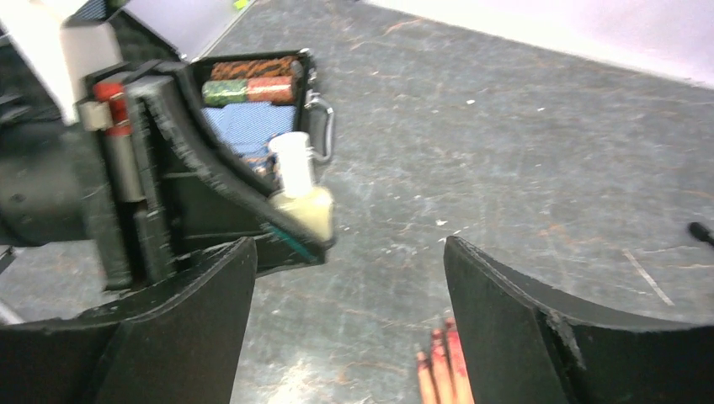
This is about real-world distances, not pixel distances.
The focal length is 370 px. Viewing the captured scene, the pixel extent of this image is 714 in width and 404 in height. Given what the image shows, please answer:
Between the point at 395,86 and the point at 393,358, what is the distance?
392 mm

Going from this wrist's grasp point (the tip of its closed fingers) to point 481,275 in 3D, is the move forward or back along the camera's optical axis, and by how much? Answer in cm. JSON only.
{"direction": "back", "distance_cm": 4.2}

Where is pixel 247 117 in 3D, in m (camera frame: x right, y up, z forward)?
(-0.158, 0.126, 0.532)

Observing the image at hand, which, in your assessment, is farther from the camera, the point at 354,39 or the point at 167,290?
the point at 354,39

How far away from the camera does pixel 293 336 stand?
41.3 centimetres

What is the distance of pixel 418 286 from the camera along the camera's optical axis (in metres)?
0.423

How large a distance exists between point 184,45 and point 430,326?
0.664 metres

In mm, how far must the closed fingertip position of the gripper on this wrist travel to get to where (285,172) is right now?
59

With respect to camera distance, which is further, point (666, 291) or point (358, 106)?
point (358, 106)

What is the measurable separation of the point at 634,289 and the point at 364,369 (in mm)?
308

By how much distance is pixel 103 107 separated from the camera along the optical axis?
128 mm

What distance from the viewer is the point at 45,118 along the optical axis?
15.3 cm

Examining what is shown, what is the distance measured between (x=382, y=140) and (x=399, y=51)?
182 millimetres

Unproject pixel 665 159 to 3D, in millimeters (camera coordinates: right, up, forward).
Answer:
(398, 56, 463)

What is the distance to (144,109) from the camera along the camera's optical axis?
0.436 ft

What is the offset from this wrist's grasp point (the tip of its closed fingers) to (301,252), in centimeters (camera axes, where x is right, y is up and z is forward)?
(-2.7, -1.0, 4.7)

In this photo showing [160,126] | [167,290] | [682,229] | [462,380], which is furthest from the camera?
[682,229]

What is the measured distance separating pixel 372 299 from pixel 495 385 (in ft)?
1.087

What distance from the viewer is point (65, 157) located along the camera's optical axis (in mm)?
143

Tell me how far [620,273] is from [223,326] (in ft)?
1.478

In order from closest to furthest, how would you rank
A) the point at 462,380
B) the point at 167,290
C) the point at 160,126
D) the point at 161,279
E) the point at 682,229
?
the point at 167,290 → the point at 160,126 → the point at 161,279 → the point at 462,380 → the point at 682,229

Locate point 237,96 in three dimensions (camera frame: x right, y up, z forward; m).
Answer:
(-0.176, 0.159, 0.541)

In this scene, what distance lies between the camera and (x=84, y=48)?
13.5 centimetres

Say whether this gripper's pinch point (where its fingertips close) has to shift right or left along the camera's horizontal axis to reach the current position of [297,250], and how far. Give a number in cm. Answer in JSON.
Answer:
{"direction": "left", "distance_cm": 2.9}

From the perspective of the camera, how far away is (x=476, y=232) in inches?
17.54

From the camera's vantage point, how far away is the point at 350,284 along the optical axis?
0.433 m
